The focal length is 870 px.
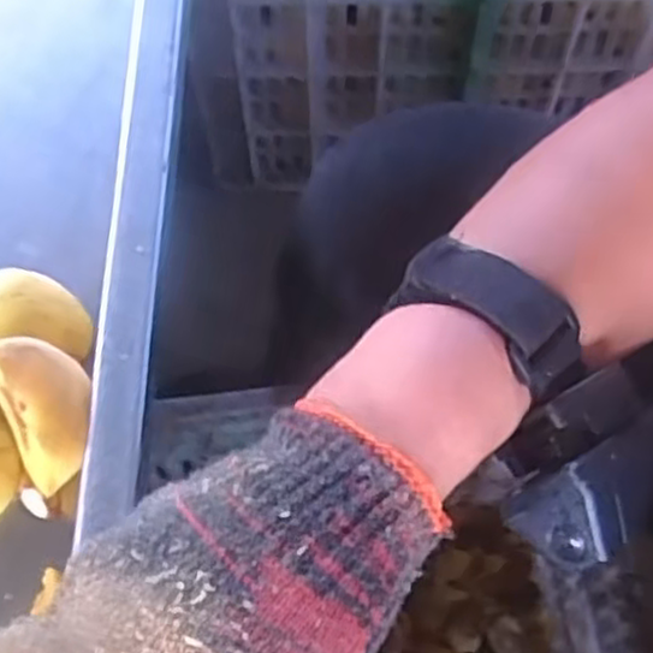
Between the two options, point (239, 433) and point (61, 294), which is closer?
point (61, 294)

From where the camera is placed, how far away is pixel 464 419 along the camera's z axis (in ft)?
0.788

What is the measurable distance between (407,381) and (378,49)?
0.583 meters

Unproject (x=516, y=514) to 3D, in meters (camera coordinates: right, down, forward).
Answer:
(0.056, 0.056, 0.254)

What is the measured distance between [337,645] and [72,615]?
0.214ft

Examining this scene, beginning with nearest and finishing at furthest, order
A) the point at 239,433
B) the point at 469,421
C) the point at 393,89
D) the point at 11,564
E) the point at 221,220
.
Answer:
the point at 469,421, the point at 11,564, the point at 239,433, the point at 393,89, the point at 221,220

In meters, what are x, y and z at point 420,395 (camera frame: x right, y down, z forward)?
(0.026, 0.020, 0.239)

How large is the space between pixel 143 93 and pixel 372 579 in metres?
0.271

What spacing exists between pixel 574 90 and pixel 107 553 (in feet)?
2.352

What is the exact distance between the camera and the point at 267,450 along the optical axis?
0.786 feet

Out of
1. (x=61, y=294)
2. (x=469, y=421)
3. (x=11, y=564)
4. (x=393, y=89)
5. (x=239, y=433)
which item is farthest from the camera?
(x=393, y=89)

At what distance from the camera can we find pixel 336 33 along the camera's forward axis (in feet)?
2.472

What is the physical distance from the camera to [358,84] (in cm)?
80.3

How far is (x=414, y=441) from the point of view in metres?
0.232

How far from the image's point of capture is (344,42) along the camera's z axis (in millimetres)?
762

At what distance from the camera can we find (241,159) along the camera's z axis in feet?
2.946

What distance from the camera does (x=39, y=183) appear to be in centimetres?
44.8

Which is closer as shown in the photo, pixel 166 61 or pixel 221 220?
pixel 166 61

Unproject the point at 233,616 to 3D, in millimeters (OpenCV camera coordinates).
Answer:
(-22, 69, 198)

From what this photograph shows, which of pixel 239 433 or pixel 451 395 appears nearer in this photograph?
pixel 451 395

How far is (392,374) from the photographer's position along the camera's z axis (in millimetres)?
243

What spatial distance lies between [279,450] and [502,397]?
6.5 centimetres
